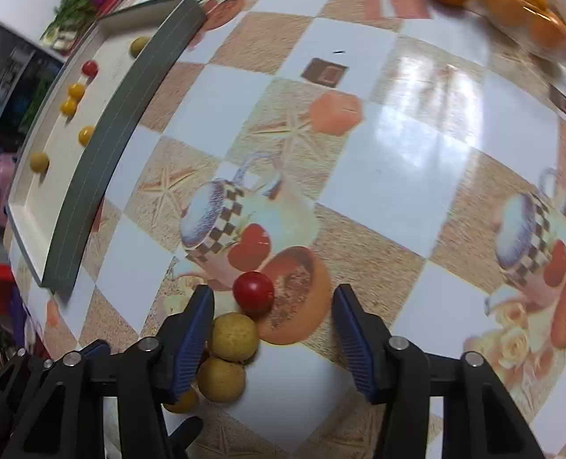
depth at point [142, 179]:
0.18 metres
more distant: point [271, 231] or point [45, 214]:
point [45, 214]
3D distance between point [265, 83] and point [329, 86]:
0.04 metres
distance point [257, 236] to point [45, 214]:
0.27 metres
